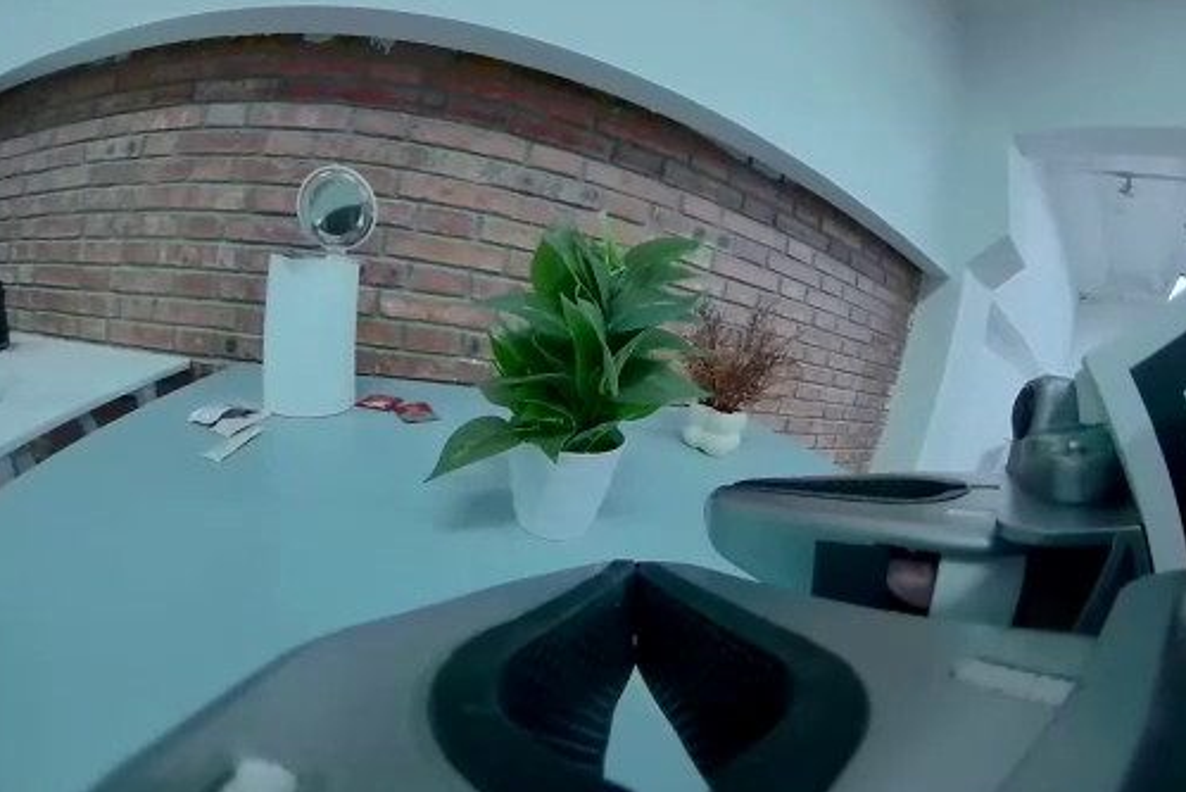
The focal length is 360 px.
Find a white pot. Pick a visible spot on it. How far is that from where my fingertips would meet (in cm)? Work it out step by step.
Where the fingertips would meet: at (651, 556), depth ≈ 11.0 cm
White pot: at (557, 500), depth ≈ 28.6 cm
Forward = object depth − fingertip depth = 28.6 − 11.0 = 17.6 cm
Right of the fingertips ≈ -6.5 cm
Down from the fingertips ≈ 3.7 cm
Total distance = √(forward² + right² + down²) = √(17.6² + (-6.5)² + 3.7²) = 19.1 cm
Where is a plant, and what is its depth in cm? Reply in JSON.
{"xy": [583, 348], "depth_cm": 22.9}
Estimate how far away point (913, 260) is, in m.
1.085
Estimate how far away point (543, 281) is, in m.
0.258
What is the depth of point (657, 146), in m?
0.713
